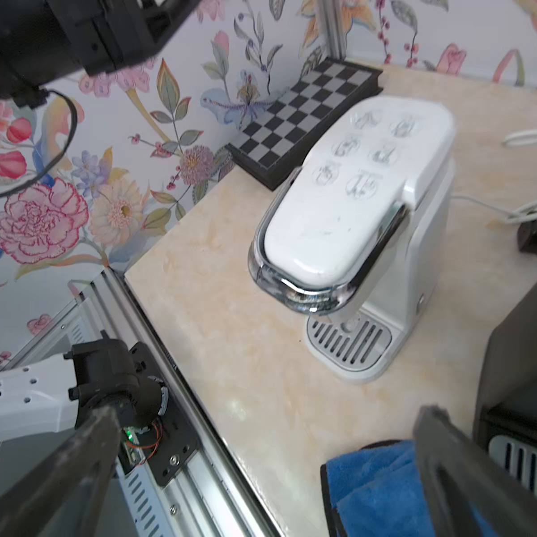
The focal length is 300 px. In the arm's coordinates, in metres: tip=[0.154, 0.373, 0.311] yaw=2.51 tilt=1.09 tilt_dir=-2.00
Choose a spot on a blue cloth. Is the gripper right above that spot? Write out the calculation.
Blue cloth: pixel (370, 488)
Where the gripper would land: (360, 461)
Offset right in the picture ≈ 0.008 m
Offset up in the picture ≈ -0.020 m
Picture right, in the arm's axes = (cos(yaw), sin(yaw)) = (cos(2.51), sin(2.51)) = (-0.807, 0.590)
Picture up, in the arm's axes = (-sin(yaw), cos(yaw)) = (-0.590, -0.807)
Move = offset right · picture right + offset up · picture up = 0.008 · (-0.807, 0.590) + (-0.020) · (-0.590, -0.807) = (0.005, 0.021) m
Target = tip + move = (0.154, 0.373) + (0.005, 0.021) = (0.159, 0.394) m
Length of the move = √(0.005² + 0.021²) = 0.022 m
Lined up (within 0.02 m)? 0.022 ≥ 0.02, so no
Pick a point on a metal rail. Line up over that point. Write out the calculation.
Metal rail: pixel (171, 372)
Where the gripper would land: (360, 461)
Offset right in the picture ≈ -0.271 m
Offset up in the picture ≈ 0.110 m
Picture right, in the arm's axes = (cos(yaw), sin(yaw)) = (cos(2.51), sin(2.51)) = (-0.807, 0.590)
Picture up, in the arm's axes = (-sin(yaw), cos(yaw)) = (-0.590, -0.807)
Move = offset right · picture right + offset up · picture up = -0.271 · (-0.807, 0.590) + 0.110 · (-0.590, -0.807) = (0.154, -0.249) m
Target = tip + move = (0.154, 0.373) + (0.154, -0.249) = (0.308, 0.124) m
Length of the move = √(0.154² + (-0.249)²) = 0.293 m
Lined up before moving (within 0.02 m)? 0.293 ≥ 0.02, so no
